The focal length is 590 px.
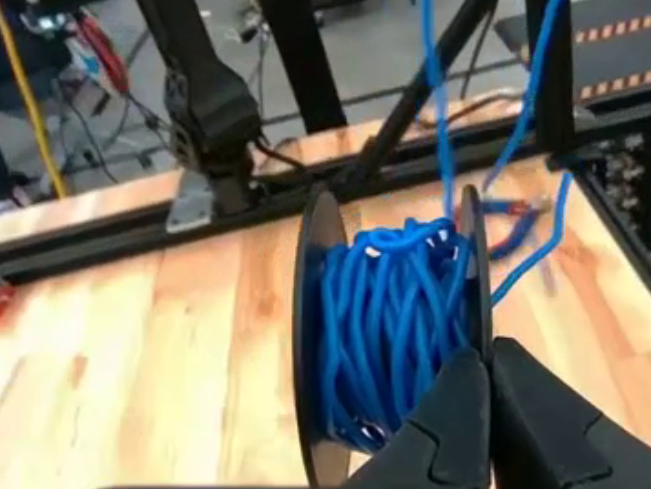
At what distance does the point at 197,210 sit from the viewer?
27.92 inches

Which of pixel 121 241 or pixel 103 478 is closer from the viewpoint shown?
pixel 103 478

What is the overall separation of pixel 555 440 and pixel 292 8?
1.012 meters

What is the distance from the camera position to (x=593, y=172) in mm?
608

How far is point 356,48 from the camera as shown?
311.5cm

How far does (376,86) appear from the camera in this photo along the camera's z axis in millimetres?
2702

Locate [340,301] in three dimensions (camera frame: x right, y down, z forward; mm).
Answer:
(3, 12, 122)

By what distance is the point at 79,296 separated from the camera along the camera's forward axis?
686mm

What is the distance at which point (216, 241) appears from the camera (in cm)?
69.5

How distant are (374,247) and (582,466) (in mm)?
76

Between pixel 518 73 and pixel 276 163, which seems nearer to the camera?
pixel 276 163

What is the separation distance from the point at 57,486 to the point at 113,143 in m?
2.396

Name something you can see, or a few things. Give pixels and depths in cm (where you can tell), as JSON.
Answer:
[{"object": "small black spool", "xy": [323, 334], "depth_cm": 12.3}, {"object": "thin blue cord", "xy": [382, 312]}]

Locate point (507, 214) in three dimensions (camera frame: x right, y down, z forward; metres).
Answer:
(0.185, -0.031, 0.582)

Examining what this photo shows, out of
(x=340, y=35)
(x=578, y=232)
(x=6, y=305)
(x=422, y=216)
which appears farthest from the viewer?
(x=340, y=35)

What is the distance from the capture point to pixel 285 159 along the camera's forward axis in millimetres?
742

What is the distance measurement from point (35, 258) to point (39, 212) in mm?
138

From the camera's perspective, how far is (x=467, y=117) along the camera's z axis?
2.456 feet
